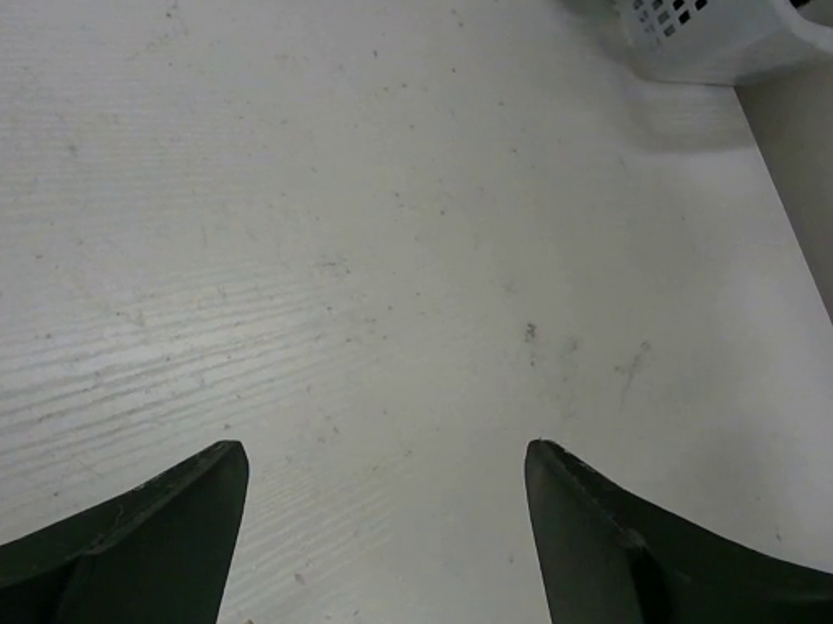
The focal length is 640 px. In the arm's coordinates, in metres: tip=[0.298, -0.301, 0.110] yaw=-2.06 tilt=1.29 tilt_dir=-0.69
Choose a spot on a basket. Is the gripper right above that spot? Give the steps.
Basket: pixel (695, 30)
Going straight down, the gripper lands at: (233, 510)
Gap right in the image ≈ 0.261 m
Gap up in the image ≈ 0.331 m
Image right, in the arm's axes = (cos(yaw), sin(yaw)) = (cos(-2.06), sin(-2.06)) = (-0.470, -0.883)
Image up, in the arm's axes = (-sin(yaw), cos(yaw)) = (0.883, -0.470)
Move = gap right × image right + gap up × image up = 0.261 × (-0.470, -0.883) + 0.331 × (0.883, -0.470) = (0.170, -0.386) m
Target = tip + move = (0.298, -0.301) + (0.170, -0.386) = (0.468, -0.687) m
Length of the move = √(0.170² + (-0.386)²) = 0.422 m
Lined up (within 0.02 m)? 0.422 ≥ 0.02, so no
